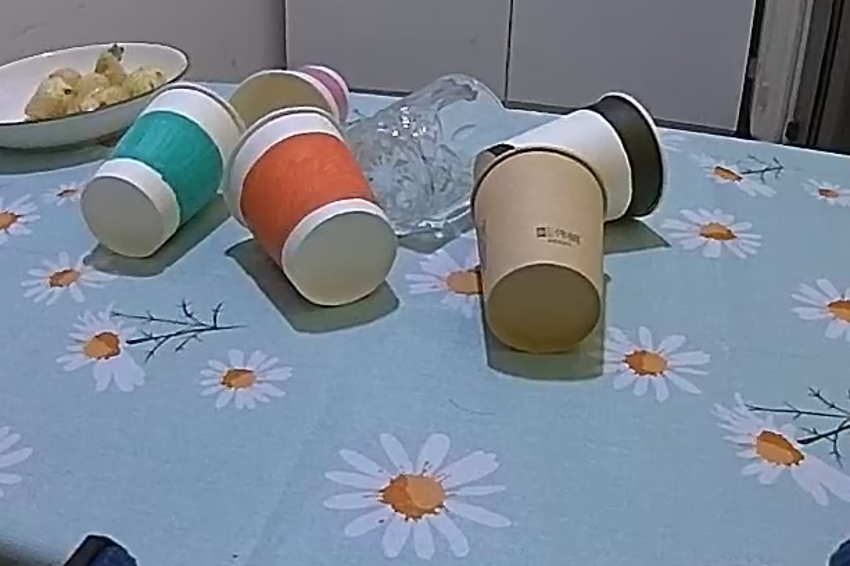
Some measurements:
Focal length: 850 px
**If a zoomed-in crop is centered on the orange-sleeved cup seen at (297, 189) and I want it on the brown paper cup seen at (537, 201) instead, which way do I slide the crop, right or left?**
right

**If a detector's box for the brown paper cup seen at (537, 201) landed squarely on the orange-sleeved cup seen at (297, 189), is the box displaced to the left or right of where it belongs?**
left

